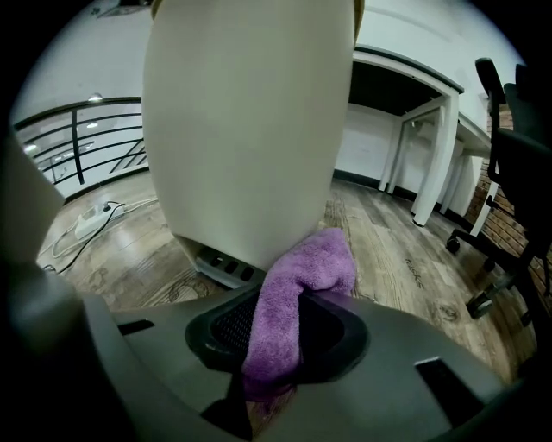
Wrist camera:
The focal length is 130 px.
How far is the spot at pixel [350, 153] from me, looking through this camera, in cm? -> ~105.2 centimetres
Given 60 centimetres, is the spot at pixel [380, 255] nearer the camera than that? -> yes
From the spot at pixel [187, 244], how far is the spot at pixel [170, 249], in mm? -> ~126 millimetres
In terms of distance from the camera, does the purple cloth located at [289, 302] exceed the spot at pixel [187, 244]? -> no
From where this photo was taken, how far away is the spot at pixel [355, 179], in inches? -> ~44.6 inches
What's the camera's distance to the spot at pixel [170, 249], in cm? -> ~23.3 centimetres
